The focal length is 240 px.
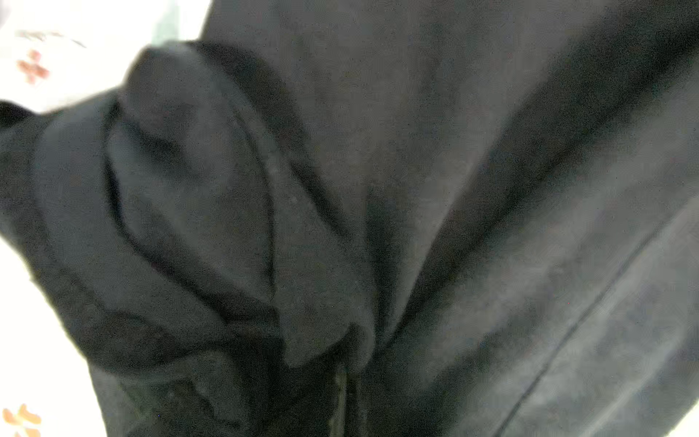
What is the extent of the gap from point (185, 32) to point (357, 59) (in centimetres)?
6.5

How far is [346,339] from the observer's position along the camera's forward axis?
8.6 centimetres

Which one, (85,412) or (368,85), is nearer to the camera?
(368,85)

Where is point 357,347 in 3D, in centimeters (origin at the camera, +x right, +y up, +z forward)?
(0.3, -4.2, 8.5)

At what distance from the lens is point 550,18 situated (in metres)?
0.069

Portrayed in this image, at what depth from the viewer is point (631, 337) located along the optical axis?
0.239 ft

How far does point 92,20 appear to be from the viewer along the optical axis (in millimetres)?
89

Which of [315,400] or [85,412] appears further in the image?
[85,412]

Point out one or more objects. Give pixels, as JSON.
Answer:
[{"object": "black t-shirt", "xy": [416, 151]}]

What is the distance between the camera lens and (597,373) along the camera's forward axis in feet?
0.245

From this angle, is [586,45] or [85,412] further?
[85,412]

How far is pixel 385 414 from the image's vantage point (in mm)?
63

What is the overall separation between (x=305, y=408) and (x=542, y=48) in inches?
5.09

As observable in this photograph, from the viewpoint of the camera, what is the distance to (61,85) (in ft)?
0.298

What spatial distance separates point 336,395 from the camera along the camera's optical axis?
6.9cm

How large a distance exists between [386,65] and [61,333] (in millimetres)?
156

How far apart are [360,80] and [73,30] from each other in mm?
107

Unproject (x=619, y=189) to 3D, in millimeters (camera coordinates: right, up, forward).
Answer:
(75, 7, 68)
